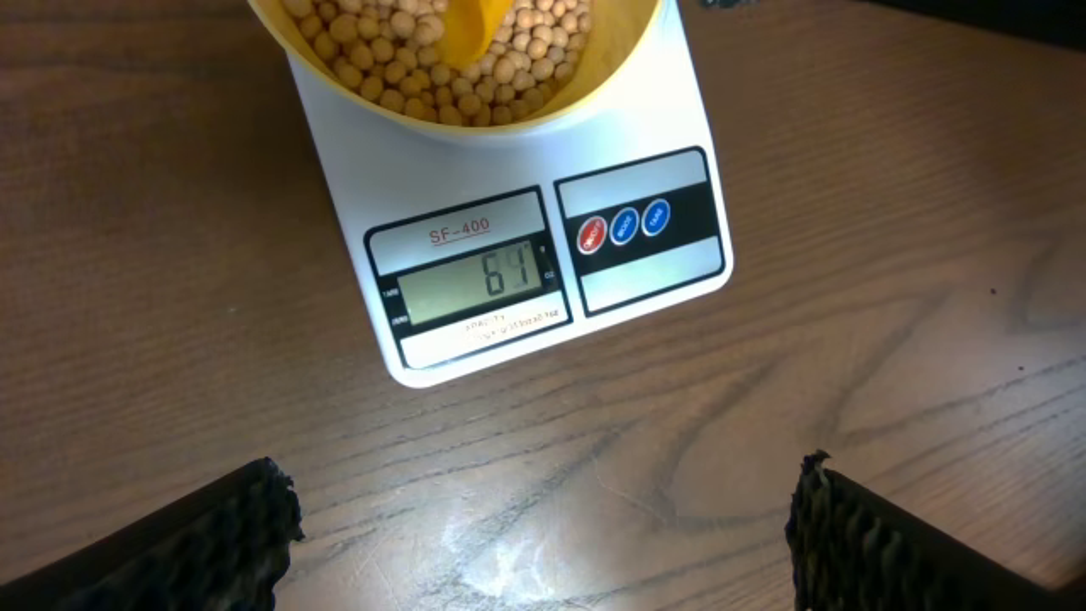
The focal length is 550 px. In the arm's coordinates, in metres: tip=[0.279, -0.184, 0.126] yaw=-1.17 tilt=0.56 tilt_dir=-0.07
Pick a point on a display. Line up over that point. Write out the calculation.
Display: at (487, 277)
Spot straight below the gripper: (453, 399)
Gap right in the image ≈ 0.010 m
Gap up in the image ≈ 0.048 m
Image right, in the arm's axes = (cos(yaw), sin(yaw)) = (cos(-1.17), sin(-1.17)) = (0.390, -0.921)
Image up, in the arm's axes = (-sin(yaw), cos(yaw)) = (0.921, 0.390)
Move = gap right × image right + gap up × image up = 0.010 × (0.390, -0.921) + 0.048 × (0.921, 0.390) = (0.048, 0.010) m
New position = tip + move = (0.279, -0.184) + (0.048, 0.010) = (0.327, -0.174) m
Distance to move = √(0.048² + 0.010²) = 0.049 m
Lined up to begin with (within 0.02 m)? 0.049 ≥ 0.02, so no
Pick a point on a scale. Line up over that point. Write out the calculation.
Scale: at (530, 236)
Spot straight below the gripper: (453, 399)
Gap right in the image ≈ 0.025 m
Gap up in the image ≈ 0.064 m
Image right, in the arm's axes = (cos(yaw), sin(yaw)) = (cos(-1.17), sin(-1.17)) = (0.390, -0.921)
Image up, in the arm's axes = (-sin(yaw), cos(yaw)) = (0.921, 0.390)
Move = gap right × image right + gap up × image up = 0.025 × (0.390, -0.921) + 0.064 × (0.921, 0.390) = (0.069, 0.002) m
New position = tip + move = (0.279, -0.184) + (0.069, 0.002) = (0.348, -0.182) m
Distance to move = √(0.069² + 0.002²) = 0.069 m
Lined up to begin with (within 0.02 m)? 0.069 ≥ 0.02, so no
